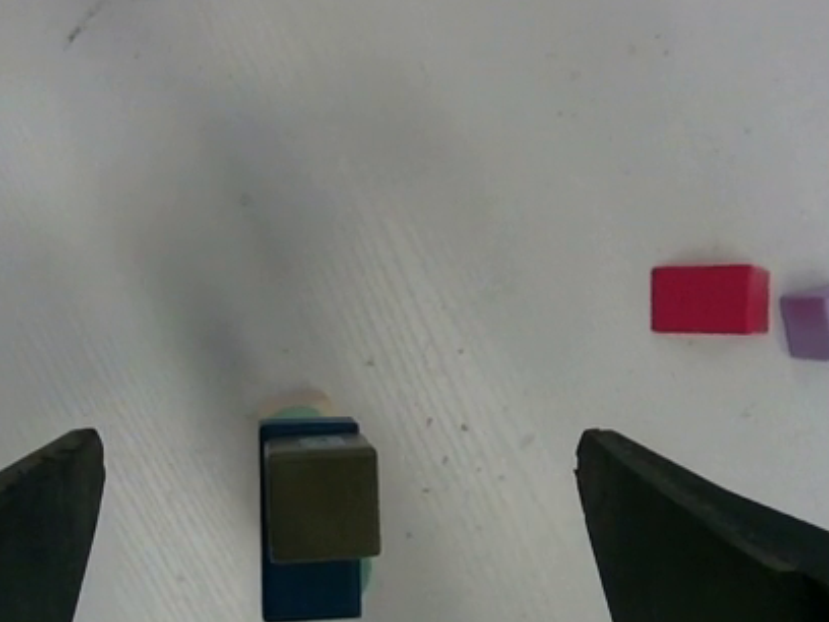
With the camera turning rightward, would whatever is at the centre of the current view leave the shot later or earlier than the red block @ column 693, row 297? earlier
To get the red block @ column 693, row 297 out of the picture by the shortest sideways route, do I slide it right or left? right
